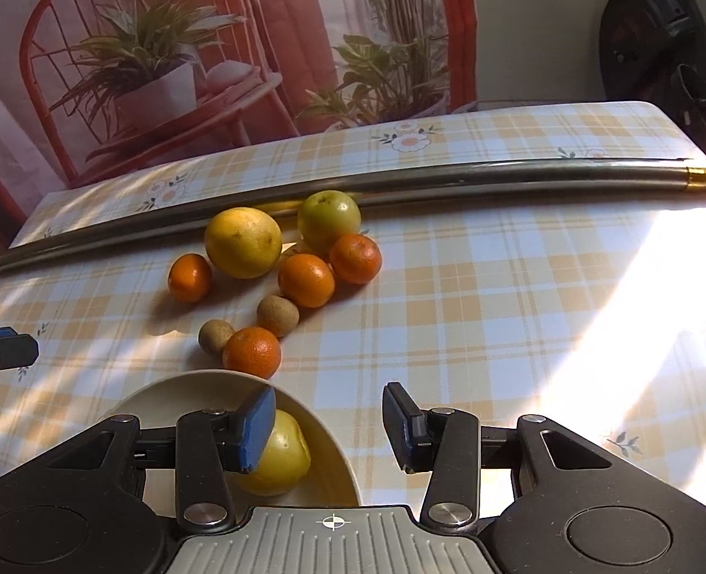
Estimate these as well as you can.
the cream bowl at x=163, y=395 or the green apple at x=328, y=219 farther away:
The green apple.
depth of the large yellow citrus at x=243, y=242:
28.3cm.
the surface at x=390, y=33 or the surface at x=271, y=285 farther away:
The surface at x=390, y=33.
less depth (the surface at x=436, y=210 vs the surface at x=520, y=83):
The surface at x=436, y=210.
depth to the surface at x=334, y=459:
19.7cm.
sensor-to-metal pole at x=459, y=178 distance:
31.1cm.
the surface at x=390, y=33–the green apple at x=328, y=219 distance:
65.1cm.
